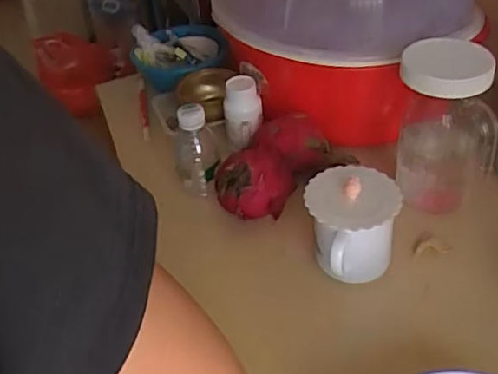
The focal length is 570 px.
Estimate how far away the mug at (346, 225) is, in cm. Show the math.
Opposite edges: (352, 165), (353, 284)
Physical span ≈ 12.0 cm
Span in pixels = sqrt((353 - 352)^2 + (284 - 165)^2) = 119 px
Depth = focal length * physical span / span in pixels = 570 * 12.0 / 119 = 57.5 cm
